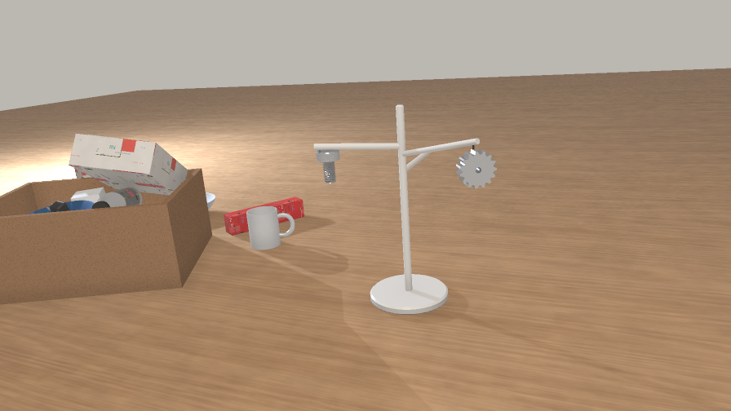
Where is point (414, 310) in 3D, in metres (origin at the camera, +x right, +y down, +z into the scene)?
(0.079, 0.171, 0.891)

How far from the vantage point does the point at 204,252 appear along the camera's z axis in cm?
123.8

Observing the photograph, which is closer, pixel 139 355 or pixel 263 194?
pixel 139 355

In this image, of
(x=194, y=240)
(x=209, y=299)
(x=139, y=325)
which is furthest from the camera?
(x=194, y=240)

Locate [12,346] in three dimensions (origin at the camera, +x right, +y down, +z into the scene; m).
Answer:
(-0.571, 0.229, 0.885)

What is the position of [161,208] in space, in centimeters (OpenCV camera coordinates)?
(-37.7, 0.5, 101.3)

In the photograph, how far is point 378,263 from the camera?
3.635 feet

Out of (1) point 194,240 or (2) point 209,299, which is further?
(1) point 194,240

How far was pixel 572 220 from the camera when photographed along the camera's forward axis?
1273 mm

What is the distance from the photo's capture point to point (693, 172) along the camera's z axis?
5.219ft

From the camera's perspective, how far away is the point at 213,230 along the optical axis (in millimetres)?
1384

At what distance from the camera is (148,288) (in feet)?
3.465

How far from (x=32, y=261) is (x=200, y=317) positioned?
1.188 ft

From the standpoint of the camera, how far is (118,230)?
1.019 metres

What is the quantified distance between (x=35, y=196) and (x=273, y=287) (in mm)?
668

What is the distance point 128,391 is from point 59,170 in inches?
72.78

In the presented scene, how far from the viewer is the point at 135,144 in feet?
3.536

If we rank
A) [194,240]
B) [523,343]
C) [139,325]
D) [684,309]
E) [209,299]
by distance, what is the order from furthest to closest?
[194,240] → [209,299] → [139,325] → [684,309] → [523,343]

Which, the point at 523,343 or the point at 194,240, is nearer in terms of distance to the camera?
the point at 523,343

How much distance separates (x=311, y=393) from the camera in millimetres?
714

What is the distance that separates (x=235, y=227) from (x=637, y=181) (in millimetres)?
1111

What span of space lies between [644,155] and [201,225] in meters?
1.445

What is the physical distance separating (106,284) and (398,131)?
636 mm
